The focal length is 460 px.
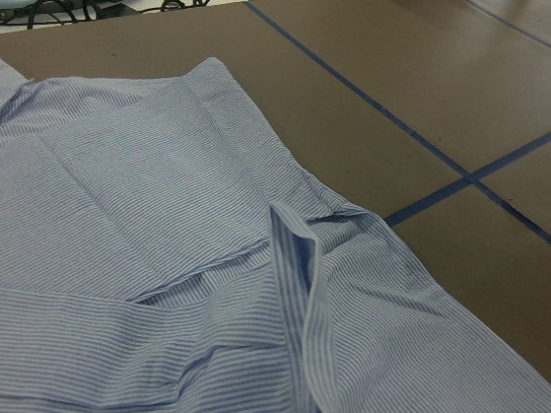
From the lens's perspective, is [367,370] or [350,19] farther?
[350,19]

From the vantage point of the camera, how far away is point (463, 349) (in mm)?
296

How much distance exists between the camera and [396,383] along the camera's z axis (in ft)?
0.89

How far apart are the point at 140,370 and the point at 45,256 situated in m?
0.10

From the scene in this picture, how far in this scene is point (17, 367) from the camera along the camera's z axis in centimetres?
24.5

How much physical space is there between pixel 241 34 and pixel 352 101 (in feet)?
0.57

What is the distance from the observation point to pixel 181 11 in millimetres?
587

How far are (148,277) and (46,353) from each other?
0.07 meters

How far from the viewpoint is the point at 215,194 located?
358 millimetres

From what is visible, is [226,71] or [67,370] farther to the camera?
[226,71]

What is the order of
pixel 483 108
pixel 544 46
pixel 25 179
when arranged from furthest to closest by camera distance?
1. pixel 544 46
2. pixel 483 108
3. pixel 25 179

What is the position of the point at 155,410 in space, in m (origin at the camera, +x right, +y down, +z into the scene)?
(-0.063, 0.107, 0.240)

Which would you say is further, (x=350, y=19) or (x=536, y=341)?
(x=350, y=19)

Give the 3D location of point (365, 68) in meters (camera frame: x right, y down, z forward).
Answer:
(0.109, -0.167, 0.556)

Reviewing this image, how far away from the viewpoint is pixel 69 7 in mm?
753

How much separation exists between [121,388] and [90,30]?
1.374 feet

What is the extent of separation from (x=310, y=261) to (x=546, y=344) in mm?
209

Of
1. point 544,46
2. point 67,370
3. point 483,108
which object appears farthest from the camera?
point 544,46

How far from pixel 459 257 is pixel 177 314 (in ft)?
0.72

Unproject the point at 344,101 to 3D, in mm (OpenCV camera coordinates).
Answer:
(75, -114, 495)

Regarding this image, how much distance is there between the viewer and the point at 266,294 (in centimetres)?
26.7

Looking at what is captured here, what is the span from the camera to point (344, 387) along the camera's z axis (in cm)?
26.1

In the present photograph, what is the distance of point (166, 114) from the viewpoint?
421mm
